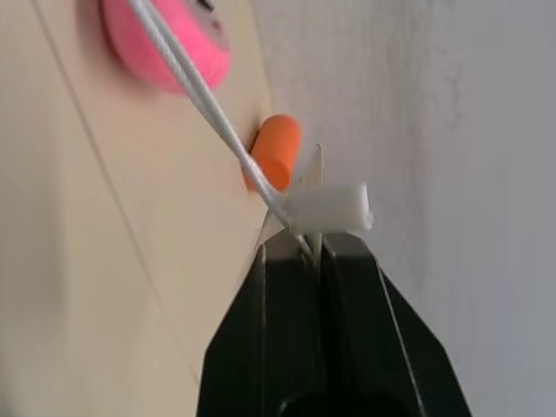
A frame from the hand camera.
Question: If I drew a straight line from point column 359, row 9 to point column 462, row 125, how long would it be (mm)? No need to be exact.
Answer: 189

Question: Where along the depth axis is point column 330, row 118, counting from the camera (mm)? No need to be exact.
Answer: 649

Question: If I'm looking through this camera, how far away is point column 91, row 142 (mm)? No need to be exact.
Answer: 233

Question: Give me the range from the camera to point column 359, row 319. Answer in mm. No need to be exact.
Answer: 67

Question: What depth would a depth sensor at the camera report for point column 348, row 341 (mm)? No need to be exact.
Answer: 64

Question: How far is point column 430, row 216 from where the picture was taken (mm)? No need to be exact.
Answer: 694

Question: Depth to point column 359, row 9, please. Answer in mm. No need to be exact.
Answer: 560

Question: Can you tell how far point column 462, row 125 is from the camera (mm)? No need to be exact.
Answer: 608

